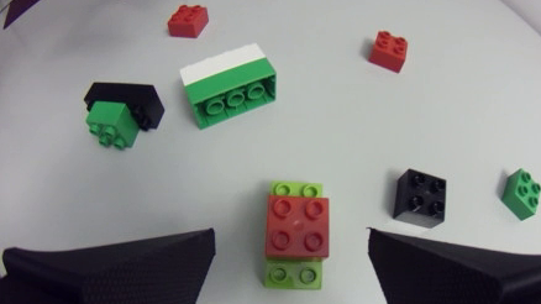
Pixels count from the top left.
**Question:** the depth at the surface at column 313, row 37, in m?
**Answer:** ~0.261 metres

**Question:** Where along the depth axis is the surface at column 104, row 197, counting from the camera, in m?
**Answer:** ~0.183 metres

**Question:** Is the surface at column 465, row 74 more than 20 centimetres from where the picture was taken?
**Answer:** yes

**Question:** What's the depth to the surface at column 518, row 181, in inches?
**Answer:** ~6.5 inches

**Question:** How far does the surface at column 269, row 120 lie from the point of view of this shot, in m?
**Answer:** ~0.212 metres

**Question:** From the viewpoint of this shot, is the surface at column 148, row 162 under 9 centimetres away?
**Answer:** no

